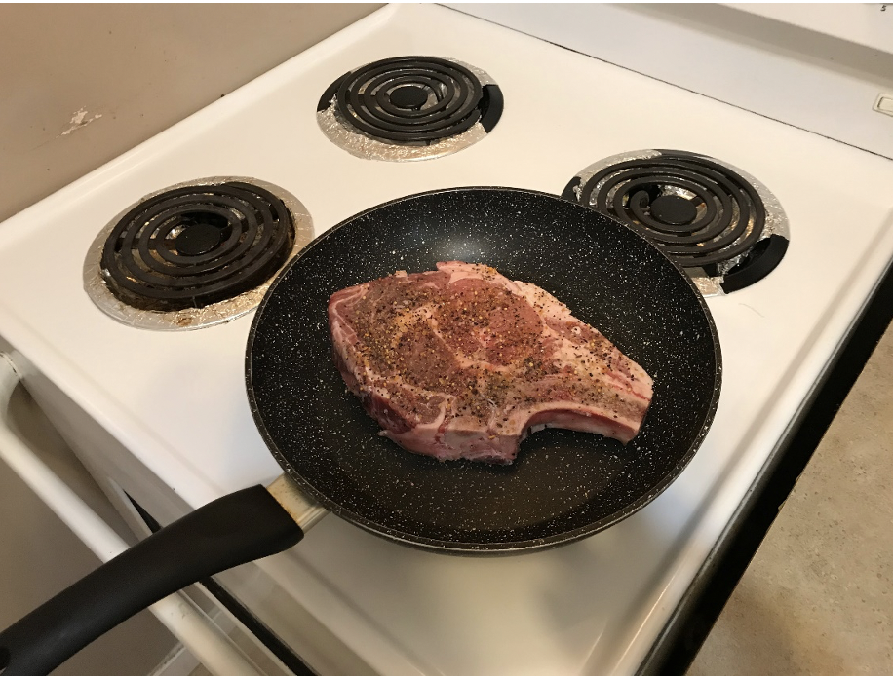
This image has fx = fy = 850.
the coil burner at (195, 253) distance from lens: 67.7 centimeters
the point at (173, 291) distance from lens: 64.2 centimeters
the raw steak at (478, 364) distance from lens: 57.6 centimeters
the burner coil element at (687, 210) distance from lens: 68.4 centimeters
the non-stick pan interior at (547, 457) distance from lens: 57.0 centimeters
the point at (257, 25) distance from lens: 81.8 centimeters
